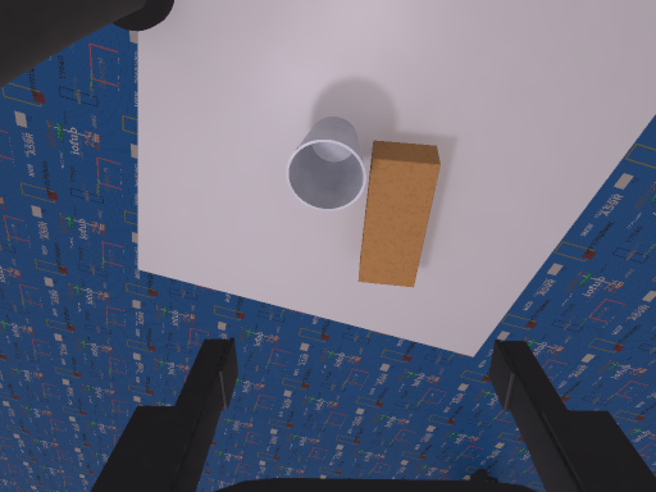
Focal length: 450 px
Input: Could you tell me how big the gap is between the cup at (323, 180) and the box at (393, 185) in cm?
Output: 1
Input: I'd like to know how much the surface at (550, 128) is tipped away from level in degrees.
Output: 0
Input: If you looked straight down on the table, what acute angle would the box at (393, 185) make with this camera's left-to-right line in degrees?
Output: 87
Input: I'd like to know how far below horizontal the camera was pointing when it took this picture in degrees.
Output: 52
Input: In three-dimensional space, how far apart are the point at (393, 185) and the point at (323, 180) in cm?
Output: 8
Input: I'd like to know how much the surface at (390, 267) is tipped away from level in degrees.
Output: 0
